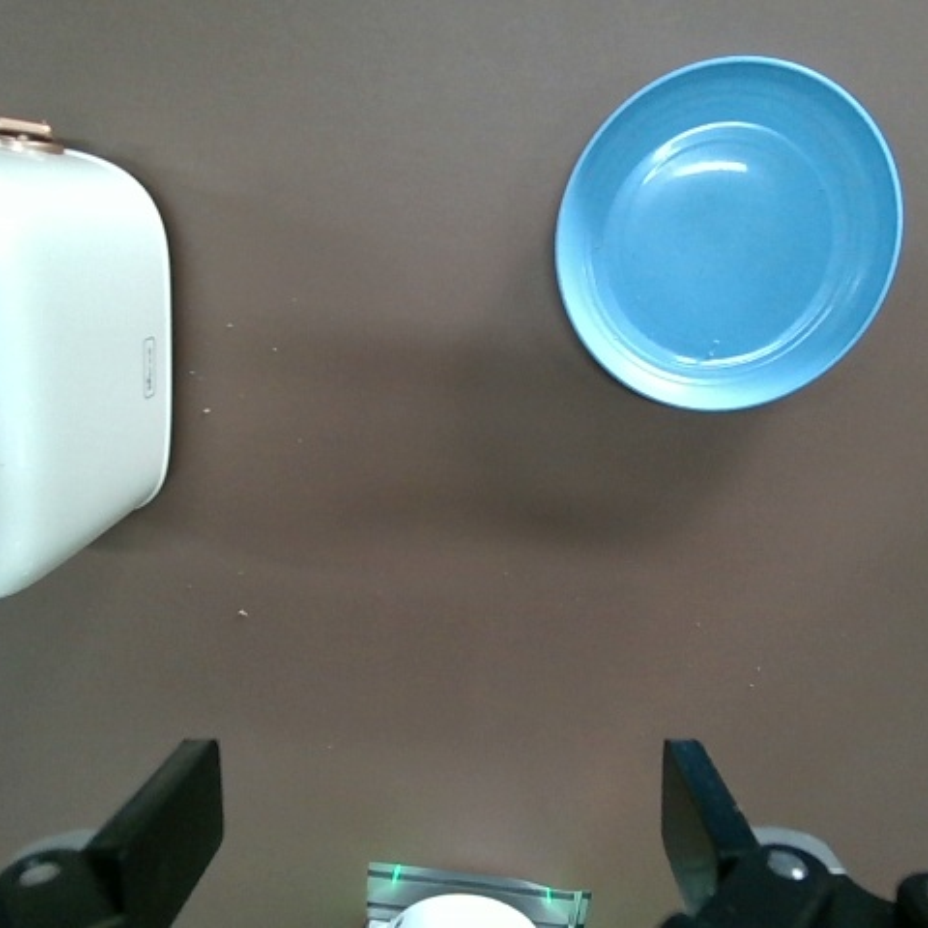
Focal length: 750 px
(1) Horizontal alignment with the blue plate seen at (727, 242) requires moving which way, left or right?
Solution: right
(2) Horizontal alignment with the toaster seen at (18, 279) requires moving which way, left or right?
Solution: left
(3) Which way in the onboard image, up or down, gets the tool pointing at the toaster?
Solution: up
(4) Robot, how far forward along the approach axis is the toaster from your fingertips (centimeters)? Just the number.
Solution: 18.2
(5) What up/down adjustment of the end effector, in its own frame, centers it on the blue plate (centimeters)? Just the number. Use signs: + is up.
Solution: 17.5
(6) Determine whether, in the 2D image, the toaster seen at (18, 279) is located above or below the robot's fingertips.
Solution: above
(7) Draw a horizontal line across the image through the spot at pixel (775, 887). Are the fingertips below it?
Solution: no
